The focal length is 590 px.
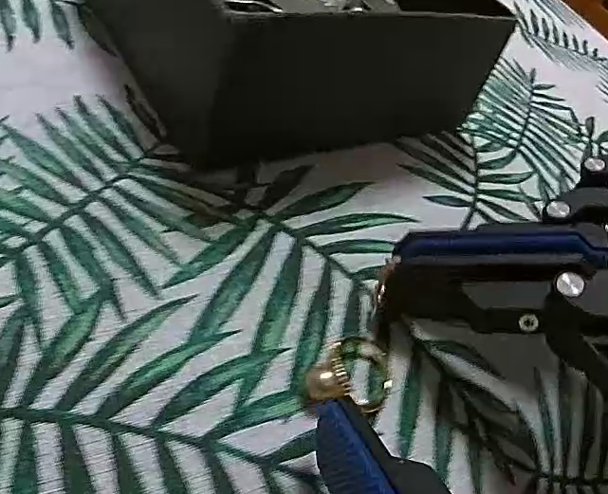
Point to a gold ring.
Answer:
(347, 375)

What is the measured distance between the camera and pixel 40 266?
5.45 inches

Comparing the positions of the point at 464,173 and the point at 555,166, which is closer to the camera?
the point at 464,173

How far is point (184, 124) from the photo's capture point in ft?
0.553

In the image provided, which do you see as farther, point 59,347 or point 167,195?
point 167,195

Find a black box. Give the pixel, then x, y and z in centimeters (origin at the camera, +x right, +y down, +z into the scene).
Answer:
(281, 63), at (-0.4, -4.9, 15.3)

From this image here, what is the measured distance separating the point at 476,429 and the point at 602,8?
49.66 inches

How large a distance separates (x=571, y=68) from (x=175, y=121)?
0.940 feet

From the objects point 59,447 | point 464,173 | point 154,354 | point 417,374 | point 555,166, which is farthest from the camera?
point 555,166

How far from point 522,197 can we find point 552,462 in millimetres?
109

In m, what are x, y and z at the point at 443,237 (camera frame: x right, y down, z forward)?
(0.038, -0.003, 0.156)

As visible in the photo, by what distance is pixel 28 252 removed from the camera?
140mm

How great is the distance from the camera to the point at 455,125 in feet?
0.777

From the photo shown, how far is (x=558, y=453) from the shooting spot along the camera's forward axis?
0.158 metres

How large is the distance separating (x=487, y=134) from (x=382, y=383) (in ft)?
0.465

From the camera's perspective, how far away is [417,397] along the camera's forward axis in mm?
153

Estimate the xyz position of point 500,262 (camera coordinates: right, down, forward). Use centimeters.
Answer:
(5.0, 0.4, 14.2)

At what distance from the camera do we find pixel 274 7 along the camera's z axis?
0.731 feet

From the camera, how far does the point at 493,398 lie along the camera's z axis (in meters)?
0.162
